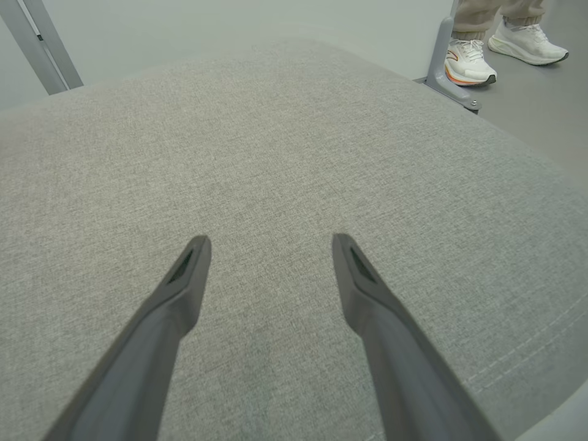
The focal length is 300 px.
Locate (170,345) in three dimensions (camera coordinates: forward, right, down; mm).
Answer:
(71, -30, 31)

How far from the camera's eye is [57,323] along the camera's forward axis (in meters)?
0.142

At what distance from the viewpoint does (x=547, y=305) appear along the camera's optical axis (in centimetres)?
17.2

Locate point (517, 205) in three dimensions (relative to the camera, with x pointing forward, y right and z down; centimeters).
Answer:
(20.8, 14.4, -1.0)

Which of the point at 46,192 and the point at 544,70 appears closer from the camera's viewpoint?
the point at 46,192

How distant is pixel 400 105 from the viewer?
286mm

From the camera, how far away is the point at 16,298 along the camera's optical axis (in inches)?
5.83

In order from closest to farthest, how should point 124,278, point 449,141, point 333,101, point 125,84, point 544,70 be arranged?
1. point 124,278
2. point 449,141
3. point 333,101
4. point 125,84
5. point 544,70

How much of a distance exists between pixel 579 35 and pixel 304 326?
6.609 feet

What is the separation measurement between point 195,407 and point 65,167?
0.675ft

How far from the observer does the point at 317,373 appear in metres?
0.142

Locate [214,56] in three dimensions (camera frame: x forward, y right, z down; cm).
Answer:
(39.3, -10.7, -22.2)

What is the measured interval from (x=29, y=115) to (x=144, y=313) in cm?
36.3

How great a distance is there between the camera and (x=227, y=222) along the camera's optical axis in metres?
0.186

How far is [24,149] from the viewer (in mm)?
237

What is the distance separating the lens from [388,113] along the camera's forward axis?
27.4 cm

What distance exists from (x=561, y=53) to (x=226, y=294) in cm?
161.2

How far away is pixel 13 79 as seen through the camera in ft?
1.724

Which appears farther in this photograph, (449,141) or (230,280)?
(449,141)

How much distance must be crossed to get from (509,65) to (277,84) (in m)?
1.360

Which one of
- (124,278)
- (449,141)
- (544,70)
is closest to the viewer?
(124,278)

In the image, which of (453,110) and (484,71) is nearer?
(453,110)

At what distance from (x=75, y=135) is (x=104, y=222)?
12.7 cm
